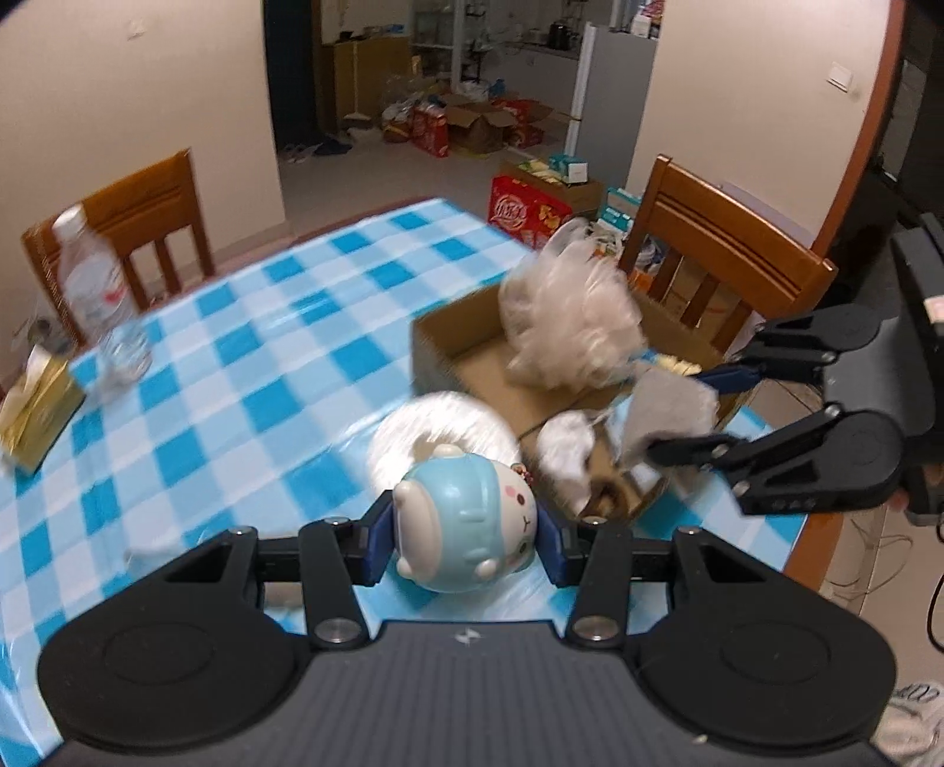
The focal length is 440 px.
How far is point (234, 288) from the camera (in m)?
0.54
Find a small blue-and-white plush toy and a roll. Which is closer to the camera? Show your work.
Small blue-and-white plush toy: at (466, 512), depth: about 12.4 cm
Roll: at (428, 422), depth: about 29.6 cm
Compare the depths: 12.4 < 29.6
Answer: small blue-and-white plush toy
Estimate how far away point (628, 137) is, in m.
1.79
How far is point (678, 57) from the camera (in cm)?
117.1
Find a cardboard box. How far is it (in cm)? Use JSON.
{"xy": [460, 350], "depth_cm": 45.9}
